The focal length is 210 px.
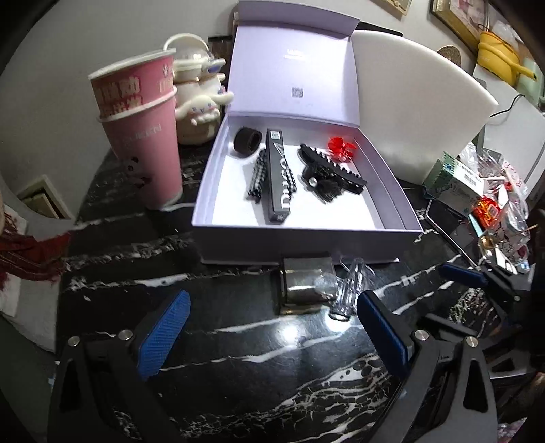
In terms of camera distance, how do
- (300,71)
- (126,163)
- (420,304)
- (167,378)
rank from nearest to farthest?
(167,378), (126,163), (420,304), (300,71)

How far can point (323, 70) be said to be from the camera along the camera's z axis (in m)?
0.28

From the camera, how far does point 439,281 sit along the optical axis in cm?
20.6

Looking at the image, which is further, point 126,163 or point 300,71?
point 300,71

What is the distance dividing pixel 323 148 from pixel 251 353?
0.33 meters

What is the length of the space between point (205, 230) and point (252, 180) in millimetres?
112

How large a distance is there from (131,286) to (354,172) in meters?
0.34

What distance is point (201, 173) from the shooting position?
0.28 meters

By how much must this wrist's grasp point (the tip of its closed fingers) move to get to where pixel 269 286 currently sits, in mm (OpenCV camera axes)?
(-1, 17, 61)

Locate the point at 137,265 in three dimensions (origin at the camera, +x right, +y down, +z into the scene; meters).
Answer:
(-0.142, 0.037, 0.187)

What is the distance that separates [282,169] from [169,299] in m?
0.18

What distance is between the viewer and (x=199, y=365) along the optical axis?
140mm

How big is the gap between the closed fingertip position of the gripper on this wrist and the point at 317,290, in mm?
50

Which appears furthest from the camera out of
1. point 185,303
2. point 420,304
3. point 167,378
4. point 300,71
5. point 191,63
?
point 300,71

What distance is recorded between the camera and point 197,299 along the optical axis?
0.578ft

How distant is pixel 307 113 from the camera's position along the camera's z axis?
293 millimetres

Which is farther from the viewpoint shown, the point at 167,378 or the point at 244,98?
the point at 244,98

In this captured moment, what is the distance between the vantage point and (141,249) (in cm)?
19.9

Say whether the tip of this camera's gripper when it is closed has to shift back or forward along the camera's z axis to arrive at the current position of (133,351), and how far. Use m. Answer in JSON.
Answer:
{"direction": "back", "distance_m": 0.073}

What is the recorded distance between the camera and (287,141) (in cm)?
32.9

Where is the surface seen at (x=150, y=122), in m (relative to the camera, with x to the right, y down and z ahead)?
(-0.106, -0.095, 0.143)

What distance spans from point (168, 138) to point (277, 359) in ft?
0.75

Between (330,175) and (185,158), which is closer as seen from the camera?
(330,175)

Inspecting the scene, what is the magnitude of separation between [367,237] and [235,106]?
0.27 meters

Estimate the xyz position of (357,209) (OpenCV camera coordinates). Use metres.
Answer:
(0.114, -0.029, 0.261)

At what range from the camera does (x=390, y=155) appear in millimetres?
308

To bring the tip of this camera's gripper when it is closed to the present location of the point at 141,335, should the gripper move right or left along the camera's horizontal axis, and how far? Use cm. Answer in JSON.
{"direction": "left", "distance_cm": 5.2}
